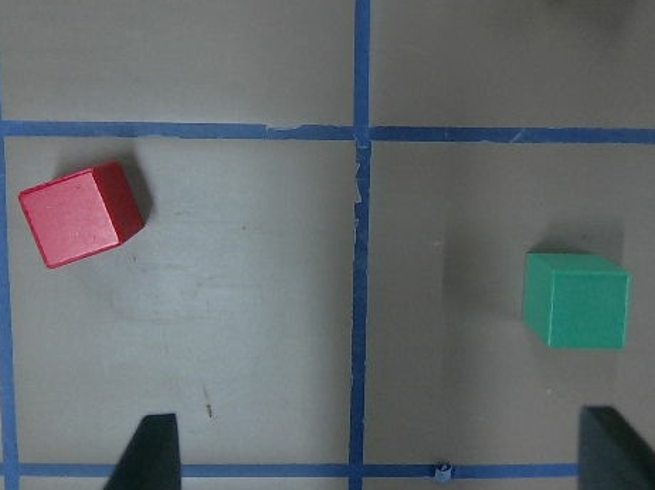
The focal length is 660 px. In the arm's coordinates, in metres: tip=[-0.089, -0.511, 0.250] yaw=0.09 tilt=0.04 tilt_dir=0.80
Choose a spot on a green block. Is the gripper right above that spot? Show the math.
Green block: pixel (576, 293)
Going straight down, the gripper lands at: (333, 238)
Gap right in the image ≈ 0.145 m
Gap up in the image ≈ -0.030 m
Image right, in the arm's axes = (cos(yaw), sin(yaw)) = (cos(0.09), sin(0.09)) = (0.996, 0.090)
Image up, in the arm's axes = (-sin(yaw), cos(yaw)) = (-0.090, 0.996)
Move = gap right × image right + gap up × image up = 0.145 × (0.996, 0.090) + (-0.030) × (-0.090, 0.996) = (0.147, -0.017) m
Goal = tip + move = (-0.089, -0.511) + (0.147, -0.017) = (0.058, -0.528) m
Length of the move = √(0.147² + (-0.017)²) = 0.148 m
Lined up (within 0.02 m)? 0.148 ≥ 0.02, so no
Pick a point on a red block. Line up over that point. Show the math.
Red block: pixel (84, 214)
Going straight down, the gripper lands at: (333, 238)
Gap right in the image ≈ -0.146 m
Gap up in the image ≈ 0.027 m
Image right, in the arm's axes = (cos(yaw), sin(yaw)) = (cos(0.09), sin(0.09)) = (0.996, 0.090)
Image up, in the arm's axes = (-sin(yaw), cos(yaw)) = (-0.090, 0.996)
Move = gap right × image right + gap up × image up = -0.146 × (0.996, 0.090) + 0.027 × (-0.090, 0.996) = (-0.148, 0.014) m
Goal = tip + move = (-0.089, -0.511) + (-0.148, 0.014) = (-0.237, -0.497) m
Length of the move = √((-0.148)² + 0.014²) = 0.149 m
Lined up before moving (within 0.02 m)? 0.149 ≥ 0.02, so no
